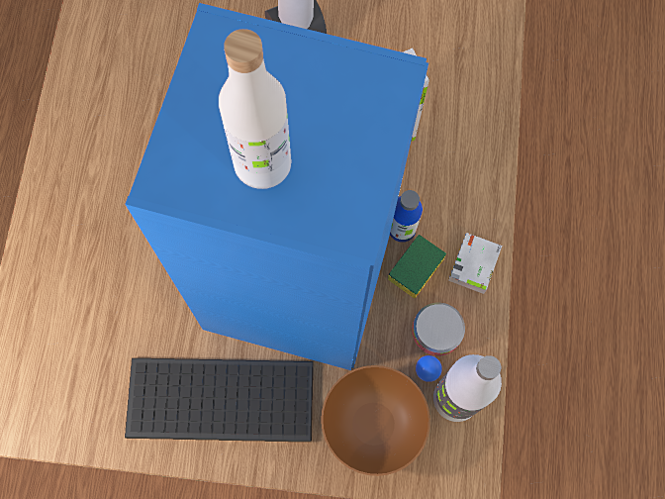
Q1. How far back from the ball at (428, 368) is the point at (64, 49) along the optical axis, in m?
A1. 0.22

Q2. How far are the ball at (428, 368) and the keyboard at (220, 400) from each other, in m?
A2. 0.34

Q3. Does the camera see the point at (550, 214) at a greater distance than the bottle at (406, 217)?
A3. Yep

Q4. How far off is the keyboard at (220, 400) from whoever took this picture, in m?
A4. 1.41

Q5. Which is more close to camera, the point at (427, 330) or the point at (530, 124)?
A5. point at (427, 330)

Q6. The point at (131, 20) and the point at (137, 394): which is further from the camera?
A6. point at (131, 20)

